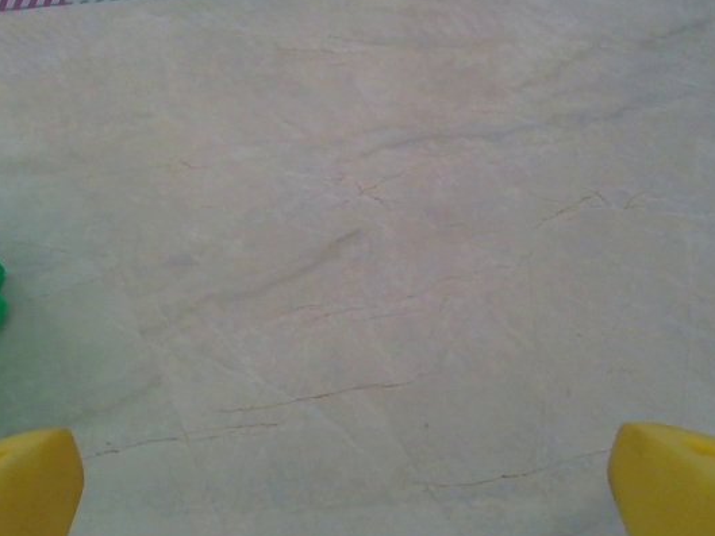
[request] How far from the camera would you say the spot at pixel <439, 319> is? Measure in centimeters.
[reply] Estimated at 19 centimeters.
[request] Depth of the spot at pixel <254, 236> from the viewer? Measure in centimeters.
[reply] 22 centimeters or so.
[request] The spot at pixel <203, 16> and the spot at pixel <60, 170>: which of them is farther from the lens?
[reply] The spot at pixel <203, 16>, it's more distant.
